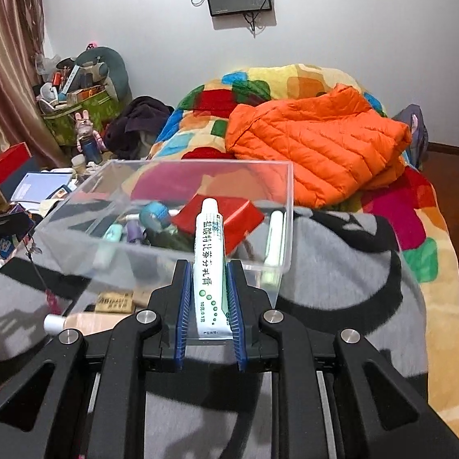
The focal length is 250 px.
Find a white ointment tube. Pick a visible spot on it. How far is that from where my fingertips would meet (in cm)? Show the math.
Where the fingertips would meet: pixel (206, 276), depth ≈ 12.9 cm
White ointment tube: pixel (208, 262), depth ≈ 11.4 cm
Ahead = object depth - fingertip depth = 11.4 - 12.9 = -1.5 cm
Right of the fingertips ≈ 0.1 cm
Down from the fingertips ≈ -1.1 cm
Straight-line distance = √(ahead² + right² + down²) = √((-1.5)² + 0.1² + (-1.1)²) = 1.9 cm
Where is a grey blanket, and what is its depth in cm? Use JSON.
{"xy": [333, 262], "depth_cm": 23.4}
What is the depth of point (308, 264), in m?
0.245
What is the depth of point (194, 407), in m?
0.143
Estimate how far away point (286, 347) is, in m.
0.061
